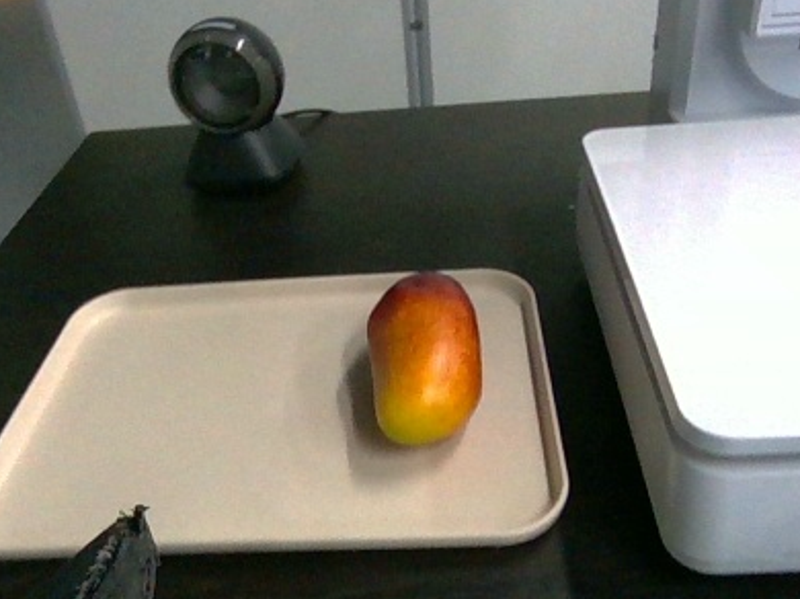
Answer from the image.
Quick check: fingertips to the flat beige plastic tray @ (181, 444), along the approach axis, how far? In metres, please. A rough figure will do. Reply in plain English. The forward offset of the flat beige plastic tray @ (181, 444) from the gripper's fingertips along the approach axis is 0.28 metres.
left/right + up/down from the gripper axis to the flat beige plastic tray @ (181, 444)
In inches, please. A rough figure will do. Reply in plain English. Aligning the claw with the flat beige plastic tray @ (181, 444) in the tool frame takes 5 inches left and 8 inches down.
